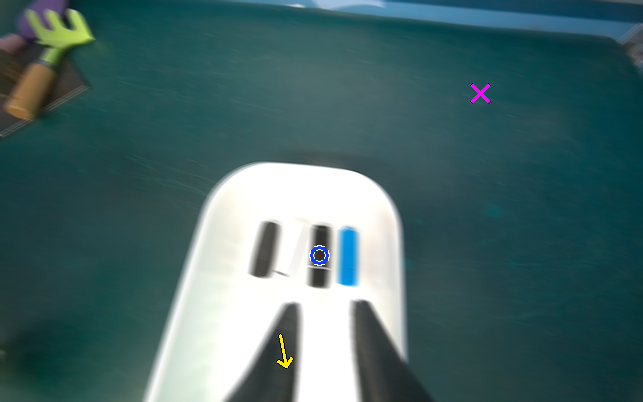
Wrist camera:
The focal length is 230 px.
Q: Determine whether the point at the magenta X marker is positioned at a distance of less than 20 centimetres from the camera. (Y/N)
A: N
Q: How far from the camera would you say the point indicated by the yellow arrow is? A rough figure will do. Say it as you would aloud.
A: seven centimetres
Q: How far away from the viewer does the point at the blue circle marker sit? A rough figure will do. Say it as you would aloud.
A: twenty-four centimetres
